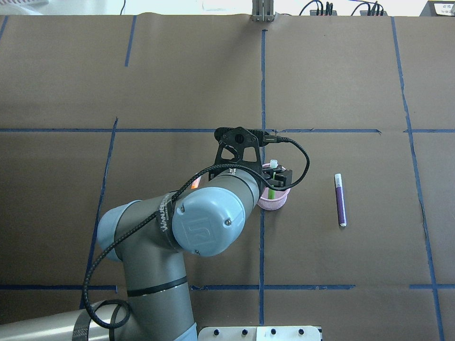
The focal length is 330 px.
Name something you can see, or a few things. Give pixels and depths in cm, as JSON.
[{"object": "purple highlighter pen", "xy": [338, 177], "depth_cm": 85.2}, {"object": "aluminium frame post", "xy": [262, 11], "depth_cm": 99.2}]
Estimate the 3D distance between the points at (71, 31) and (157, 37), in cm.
27.2
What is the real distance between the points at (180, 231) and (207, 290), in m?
0.432
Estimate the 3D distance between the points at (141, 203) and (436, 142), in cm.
78.6
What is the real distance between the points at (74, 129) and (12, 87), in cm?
23.6
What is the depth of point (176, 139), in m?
0.888
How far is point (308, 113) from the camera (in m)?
0.918
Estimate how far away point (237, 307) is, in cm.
73.9
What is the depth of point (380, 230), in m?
0.802
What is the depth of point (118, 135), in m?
0.890
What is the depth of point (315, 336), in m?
0.707
